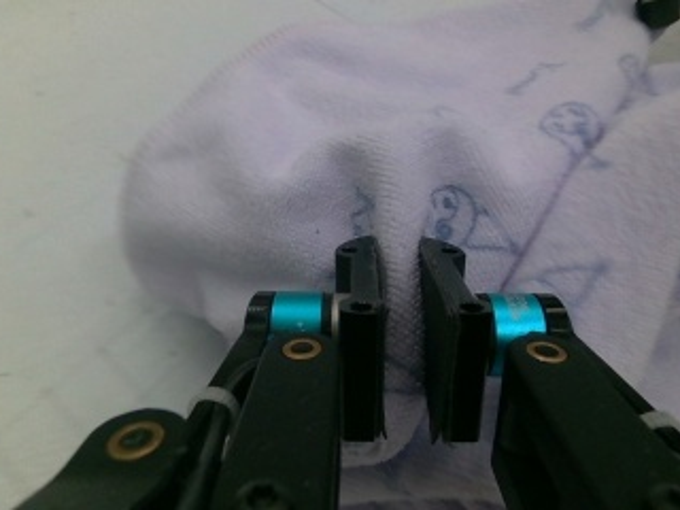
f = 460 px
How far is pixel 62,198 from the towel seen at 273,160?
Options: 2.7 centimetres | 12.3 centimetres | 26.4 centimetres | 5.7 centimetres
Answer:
12.3 centimetres
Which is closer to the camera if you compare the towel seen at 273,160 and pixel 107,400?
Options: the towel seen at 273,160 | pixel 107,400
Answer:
the towel seen at 273,160
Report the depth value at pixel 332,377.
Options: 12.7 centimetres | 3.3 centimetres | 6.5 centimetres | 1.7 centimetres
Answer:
6.5 centimetres
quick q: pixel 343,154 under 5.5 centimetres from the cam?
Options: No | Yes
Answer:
No
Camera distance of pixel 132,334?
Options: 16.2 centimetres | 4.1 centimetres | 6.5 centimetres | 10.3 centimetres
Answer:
16.2 centimetres
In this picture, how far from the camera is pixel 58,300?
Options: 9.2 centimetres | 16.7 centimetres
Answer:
16.7 centimetres
